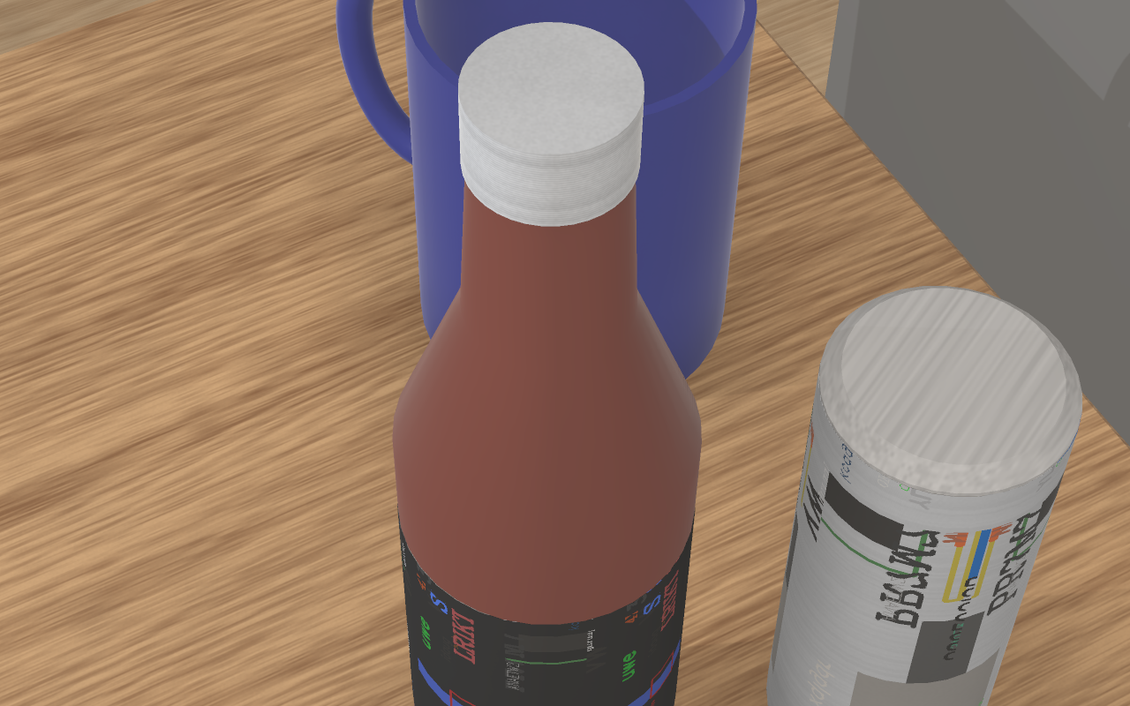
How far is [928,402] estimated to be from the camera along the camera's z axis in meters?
0.44

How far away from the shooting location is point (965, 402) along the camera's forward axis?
0.44m

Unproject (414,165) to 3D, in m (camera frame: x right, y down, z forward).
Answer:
(-0.039, -0.049, 0.571)

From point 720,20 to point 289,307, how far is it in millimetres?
150

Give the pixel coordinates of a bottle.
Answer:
(547, 405)

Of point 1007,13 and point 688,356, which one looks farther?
point 1007,13

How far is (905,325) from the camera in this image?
0.45 m

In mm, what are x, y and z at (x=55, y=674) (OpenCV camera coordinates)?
(-127, 80, 549)

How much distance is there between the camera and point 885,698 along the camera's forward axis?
1.616ft

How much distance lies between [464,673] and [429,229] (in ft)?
0.52

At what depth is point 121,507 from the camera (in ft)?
1.91

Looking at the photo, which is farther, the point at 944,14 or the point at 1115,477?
the point at 944,14

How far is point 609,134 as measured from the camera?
0.35m

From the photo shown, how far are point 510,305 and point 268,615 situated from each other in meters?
0.21

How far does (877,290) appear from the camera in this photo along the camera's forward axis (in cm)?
63.1

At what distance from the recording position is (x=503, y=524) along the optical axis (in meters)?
0.41

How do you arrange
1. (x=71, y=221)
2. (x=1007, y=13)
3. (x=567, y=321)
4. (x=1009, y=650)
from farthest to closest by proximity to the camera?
1. (x=1007, y=13)
2. (x=71, y=221)
3. (x=1009, y=650)
4. (x=567, y=321)

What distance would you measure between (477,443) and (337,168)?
27.3 cm
